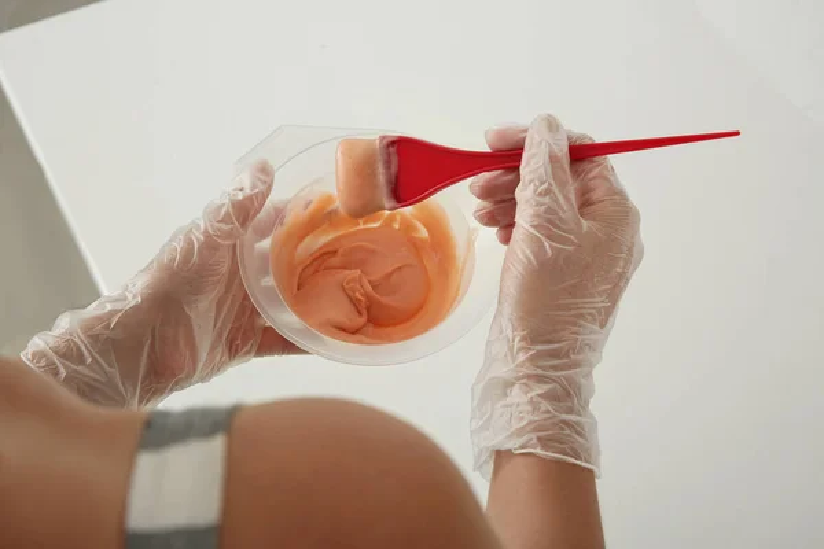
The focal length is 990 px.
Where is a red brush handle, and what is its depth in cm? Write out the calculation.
Pixel: (463, 165)
Edges: (397, 170), (738, 132)
Apparent span = √((738 - 397)² + (170 - 132)²) = 343 px
Actual span ≈ 18.5 cm
Distance = focal length · actual span / apparent span = 990 · 18.5 / 343 = 53.4 cm
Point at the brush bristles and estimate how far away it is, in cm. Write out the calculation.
Pixel: (360, 177)
Edges: (357, 139), (363, 216)
Apparent span = √((363 - 357)² + (216 - 139)²) = 77 px
Actual span ≈ 4.1 cm
Distance = focal length · actual span / apparent span = 990 · 4.1 / 77 = 52.7 cm
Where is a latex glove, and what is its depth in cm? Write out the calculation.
Pixel: (551, 294)
Edges: (534, 453), (562, 126)
Apparent span = √((562 - 534)² + (453 - 126)²) = 328 px
Actual span ≈ 17.7 cm
Distance = focal length · actual span / apparent span = 990 · 17.7 / 328 = 53.4 cm
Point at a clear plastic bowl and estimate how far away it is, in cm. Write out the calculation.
Pixel: (317, 173)
Edges: (238, 170), (474, 324)
Apparent span = √((474 - 238)² + (324 - 170)²) = 282 px
Actual span ≈ 16.4 cm
Distance = focal length · actual span / apparent span = 990 · 16.4 / 282 = 57.6 cm
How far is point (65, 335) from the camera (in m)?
0.539
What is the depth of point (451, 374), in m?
0.650
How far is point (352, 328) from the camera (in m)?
0.555
